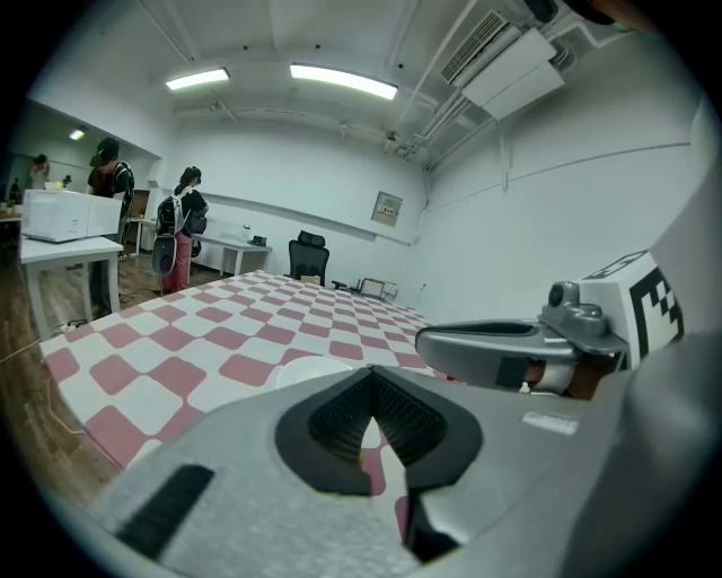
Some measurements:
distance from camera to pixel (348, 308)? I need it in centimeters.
Maybe 72.1 cm.
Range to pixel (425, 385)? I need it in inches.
Around 3.2 in.
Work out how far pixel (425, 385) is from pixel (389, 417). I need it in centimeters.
Around 2.9 cm, point to point.
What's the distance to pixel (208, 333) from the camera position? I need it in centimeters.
Roughly 27.3 cm.
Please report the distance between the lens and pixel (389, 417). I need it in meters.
About 0.085 m from the camera.
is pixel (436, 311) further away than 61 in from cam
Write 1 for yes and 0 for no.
1
